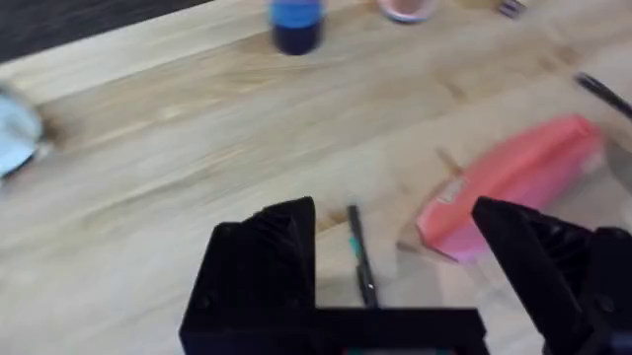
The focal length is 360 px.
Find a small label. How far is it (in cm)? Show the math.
Pixel: (297, 14)
Opposite edges: (271, 14), (321, 14)
Apparent span = 321 - 271 = 50 px
Real span ≈ 6.8 cm
Depth = focal length × real span / apparent span = 360 × 6.8 / 50 = 49.0 cm
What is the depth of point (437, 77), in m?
0.52
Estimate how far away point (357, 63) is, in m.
0.53
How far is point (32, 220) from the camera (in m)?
0.45
